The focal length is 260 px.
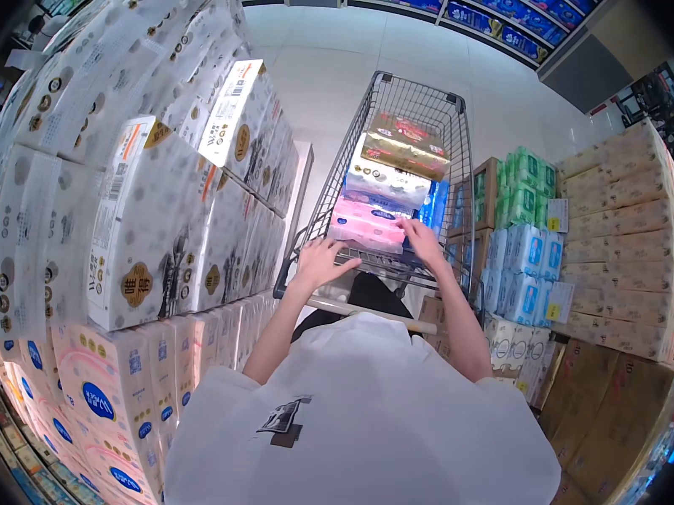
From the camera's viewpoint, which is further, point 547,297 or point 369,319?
point 547,297

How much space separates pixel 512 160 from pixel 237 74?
1103mm

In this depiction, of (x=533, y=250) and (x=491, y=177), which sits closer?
(x=533, y=250)

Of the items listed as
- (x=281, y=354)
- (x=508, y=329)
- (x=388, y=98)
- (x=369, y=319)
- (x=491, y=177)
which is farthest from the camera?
(x=491, y=177)

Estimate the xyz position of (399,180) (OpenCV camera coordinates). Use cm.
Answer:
(19.1, -22.0, 76.0)

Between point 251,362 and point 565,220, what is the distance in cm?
112.9

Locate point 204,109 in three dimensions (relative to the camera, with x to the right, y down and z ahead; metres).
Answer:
(-0.330, -0.360, 0.515)

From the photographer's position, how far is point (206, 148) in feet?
1.798

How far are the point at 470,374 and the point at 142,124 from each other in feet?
2.281

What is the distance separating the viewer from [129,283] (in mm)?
311

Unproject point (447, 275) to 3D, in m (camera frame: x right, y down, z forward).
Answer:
(0.230, 0.048, 0.505)

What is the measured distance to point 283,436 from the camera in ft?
0.718

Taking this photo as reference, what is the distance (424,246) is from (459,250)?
0.891m

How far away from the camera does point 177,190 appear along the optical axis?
0.393m

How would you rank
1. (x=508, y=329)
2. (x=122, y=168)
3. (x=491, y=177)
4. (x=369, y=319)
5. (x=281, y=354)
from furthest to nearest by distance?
(x=491, y=177) > (x=508, y=329) > (x=369, y=319) > (x=281, y=354) > (x=122, y=168)

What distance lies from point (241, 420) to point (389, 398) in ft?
0.603

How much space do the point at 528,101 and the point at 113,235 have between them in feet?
9.135

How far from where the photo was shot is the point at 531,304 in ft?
2.342

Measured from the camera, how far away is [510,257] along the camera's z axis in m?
0.828

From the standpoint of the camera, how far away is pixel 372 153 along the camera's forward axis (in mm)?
725

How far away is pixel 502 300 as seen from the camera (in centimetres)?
82.2

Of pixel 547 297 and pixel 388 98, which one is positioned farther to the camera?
pixel 388 98

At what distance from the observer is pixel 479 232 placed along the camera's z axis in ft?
3.538
